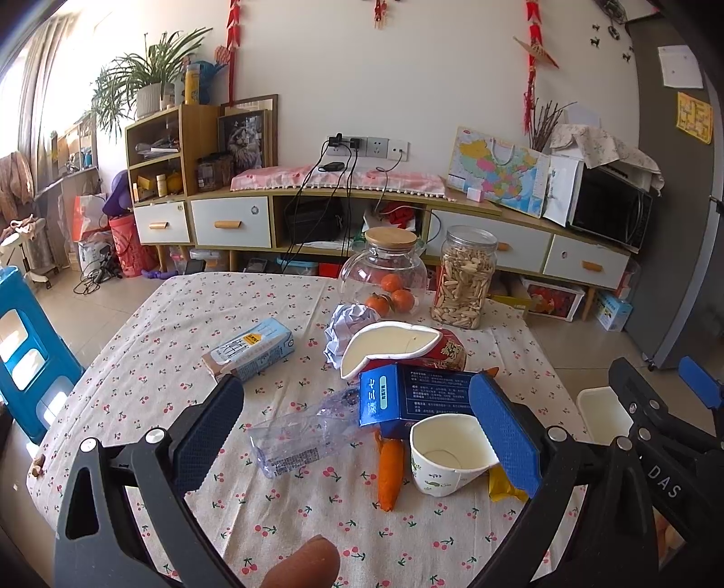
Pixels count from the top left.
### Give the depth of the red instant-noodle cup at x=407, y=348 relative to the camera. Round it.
23 cm or so.

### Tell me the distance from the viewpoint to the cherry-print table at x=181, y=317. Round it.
Maybe 42 cm.

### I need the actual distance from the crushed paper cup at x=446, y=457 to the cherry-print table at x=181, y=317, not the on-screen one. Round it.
Around 46 cm.

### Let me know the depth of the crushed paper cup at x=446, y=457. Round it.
The crushed paper cup at x=446, y=457 sits about 21 cm away.

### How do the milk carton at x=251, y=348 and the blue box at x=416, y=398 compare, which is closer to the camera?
The blue box, I think.

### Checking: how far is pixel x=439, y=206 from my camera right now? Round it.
85 cm, roughly.

